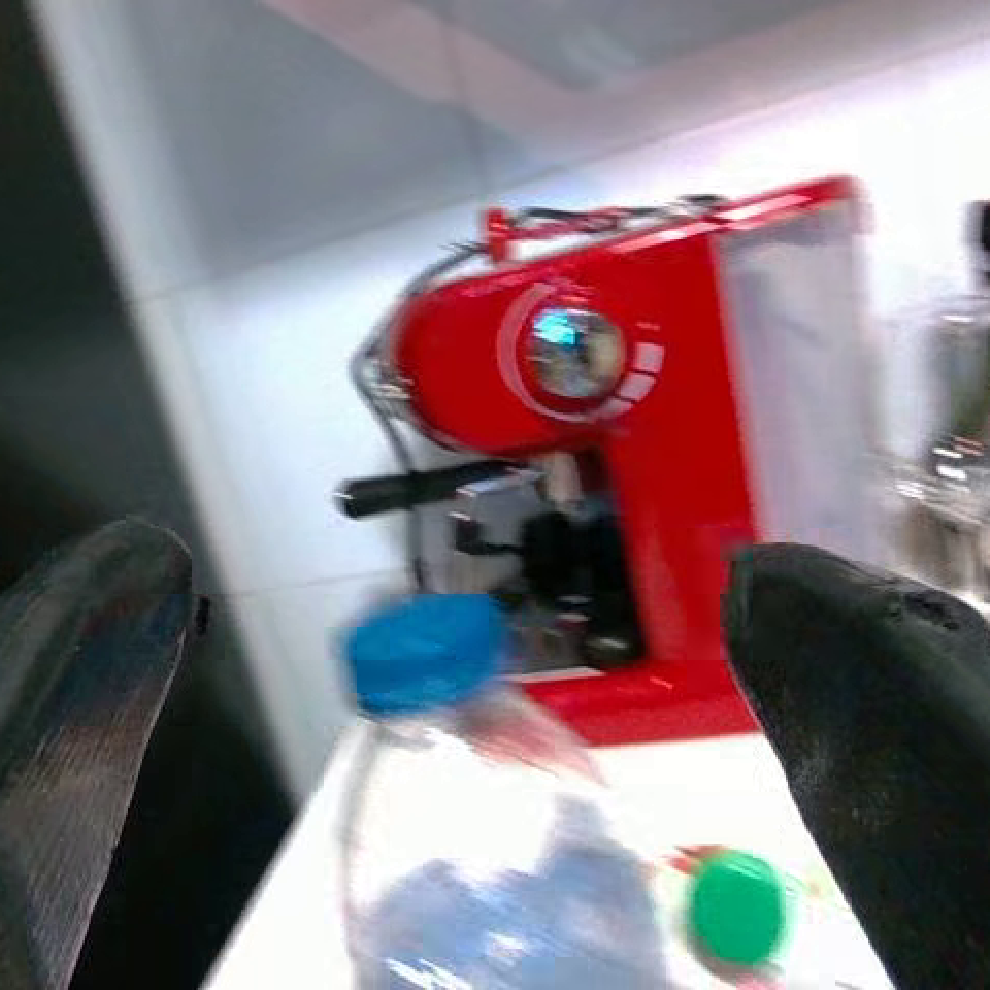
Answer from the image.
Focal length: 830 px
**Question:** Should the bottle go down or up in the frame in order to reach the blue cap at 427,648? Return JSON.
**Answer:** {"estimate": "up"}

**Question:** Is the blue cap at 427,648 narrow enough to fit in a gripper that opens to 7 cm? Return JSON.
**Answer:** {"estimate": true}

